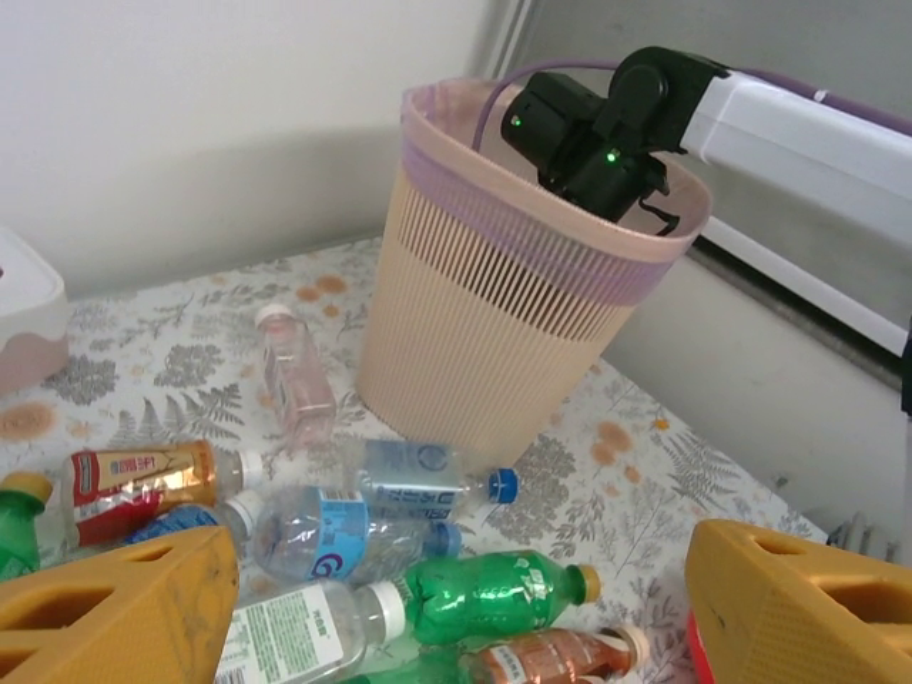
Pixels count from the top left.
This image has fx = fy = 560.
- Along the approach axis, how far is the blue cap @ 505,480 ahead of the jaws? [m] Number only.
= 0.341
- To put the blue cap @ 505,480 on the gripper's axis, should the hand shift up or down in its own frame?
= down
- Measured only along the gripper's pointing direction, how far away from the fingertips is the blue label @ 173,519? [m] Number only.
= 0.214
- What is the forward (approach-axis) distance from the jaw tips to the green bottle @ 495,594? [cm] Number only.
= 22.2
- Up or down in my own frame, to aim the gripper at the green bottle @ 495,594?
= down
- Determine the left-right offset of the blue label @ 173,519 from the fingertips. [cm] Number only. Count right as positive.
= -18.9
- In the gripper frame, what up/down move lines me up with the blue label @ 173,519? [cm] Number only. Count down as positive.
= +19.4
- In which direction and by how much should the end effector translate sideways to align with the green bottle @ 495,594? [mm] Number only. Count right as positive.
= +29
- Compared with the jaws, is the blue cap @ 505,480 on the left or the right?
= right
